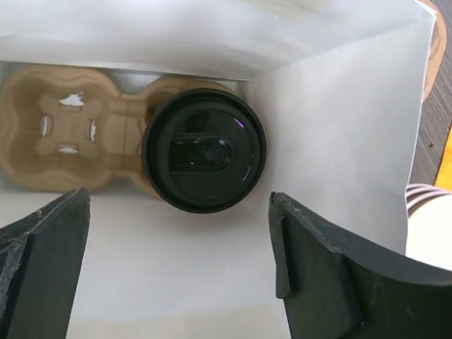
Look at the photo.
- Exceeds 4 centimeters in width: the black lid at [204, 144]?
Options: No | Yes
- Yes
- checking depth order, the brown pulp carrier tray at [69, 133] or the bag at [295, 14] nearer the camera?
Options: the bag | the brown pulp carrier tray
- the bag
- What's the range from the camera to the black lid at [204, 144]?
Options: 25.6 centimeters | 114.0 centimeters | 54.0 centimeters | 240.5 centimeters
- 25.6 centimeters
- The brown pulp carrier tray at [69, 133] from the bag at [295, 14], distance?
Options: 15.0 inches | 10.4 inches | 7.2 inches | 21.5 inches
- 10.4 inches
